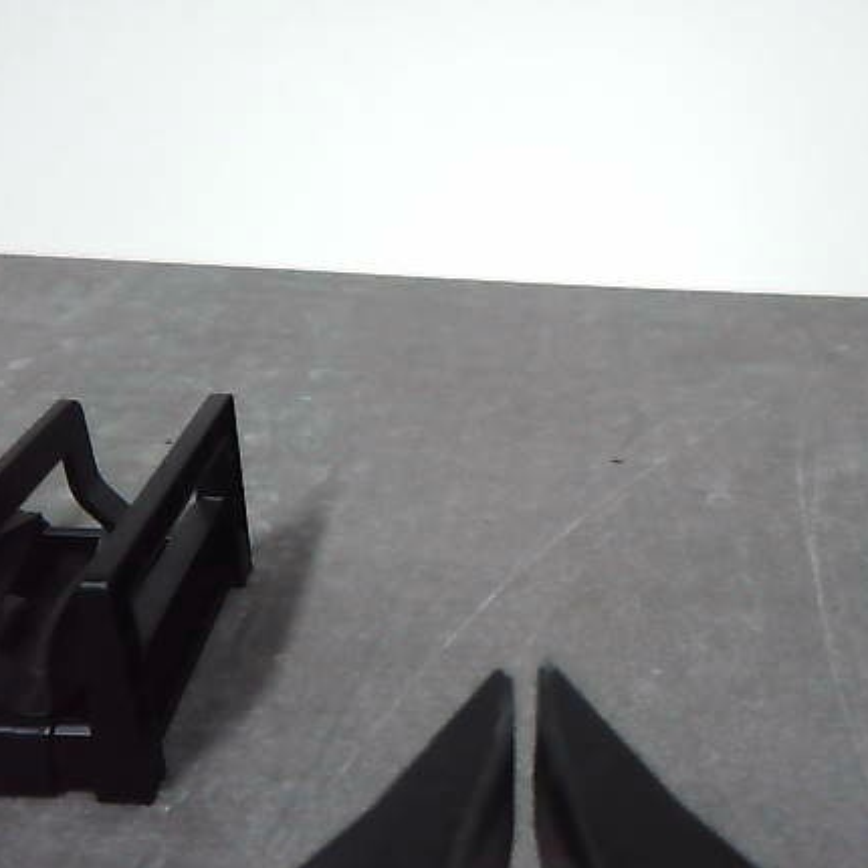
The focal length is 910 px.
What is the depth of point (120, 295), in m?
0.639
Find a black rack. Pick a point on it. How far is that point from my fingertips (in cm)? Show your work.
Where the fingertips would meet: at (527, 700), depth ≈ 12.3 cm
Black rack: at (9, 610), depth ≈ 32.0 cm
Forward = object depth - fingertip depth = 32.0 - 12.3 = 19.7 cm
Right of the fingertips ≈ -18.0 cm
Down from the fingertips ≈ 1.5 cm
Total distance = √(forward² + right² + down²) = √(19.7² + (-18.0)² + 1.5²) = 26.7 cm
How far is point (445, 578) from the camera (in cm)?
37.1
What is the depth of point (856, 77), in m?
0.648
